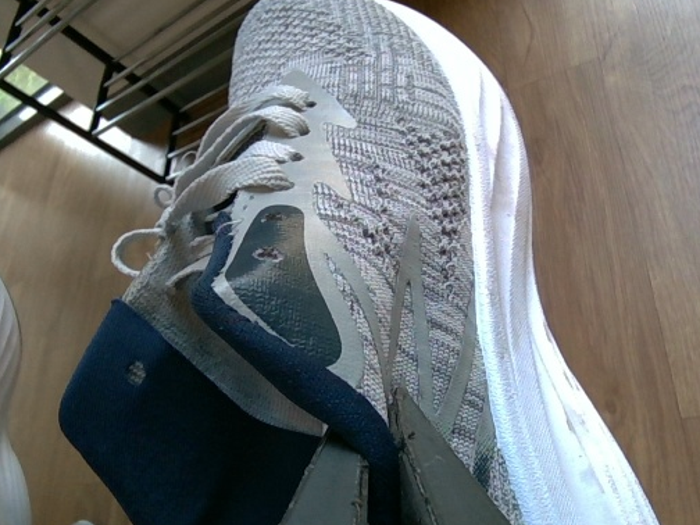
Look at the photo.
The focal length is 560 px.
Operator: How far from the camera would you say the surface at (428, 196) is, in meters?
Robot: roughly 0.138 m
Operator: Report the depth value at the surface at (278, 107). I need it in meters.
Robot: roughly 0.145 m
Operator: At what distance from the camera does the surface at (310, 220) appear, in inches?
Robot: roughly 4.2 in
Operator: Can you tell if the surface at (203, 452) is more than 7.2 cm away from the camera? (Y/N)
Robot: Y
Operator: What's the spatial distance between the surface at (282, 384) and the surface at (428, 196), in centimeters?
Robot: roughly 7.2 cm
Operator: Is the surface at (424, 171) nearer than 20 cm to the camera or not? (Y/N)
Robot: Y
